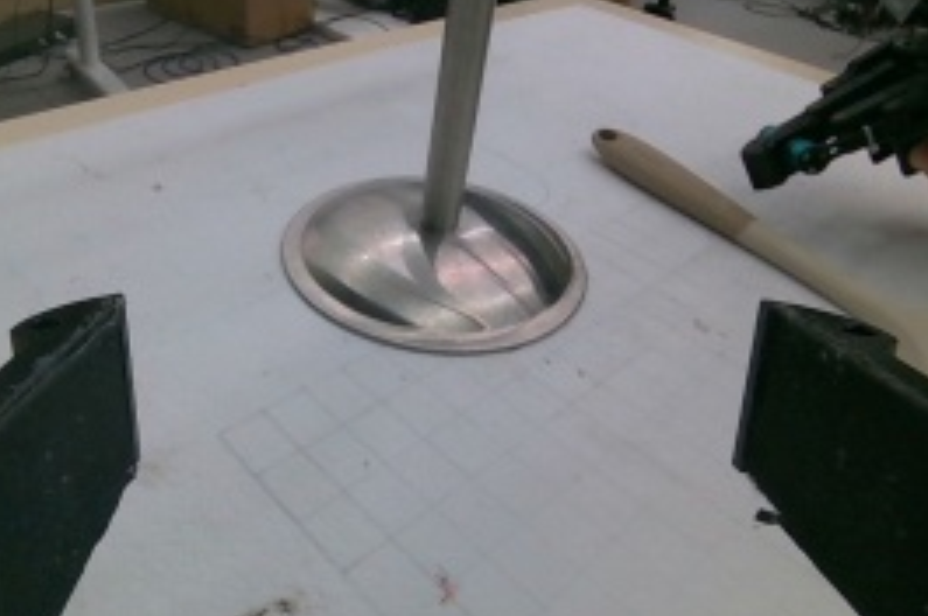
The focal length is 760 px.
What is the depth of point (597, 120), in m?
0.524
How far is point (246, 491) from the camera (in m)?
0.260
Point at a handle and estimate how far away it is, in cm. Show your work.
Location: (663, 176)
Endpoints: (597, 137), (894, 316)
Size in pixels = √((894 - 597)² + (316 - 137)²) = 347 px
True size ≈ 18.4 cm
Distance from the camera = focal length · true size / size in pixels = 760 · 18.4 / 347 = 40.3 cm
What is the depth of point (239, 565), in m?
0.237
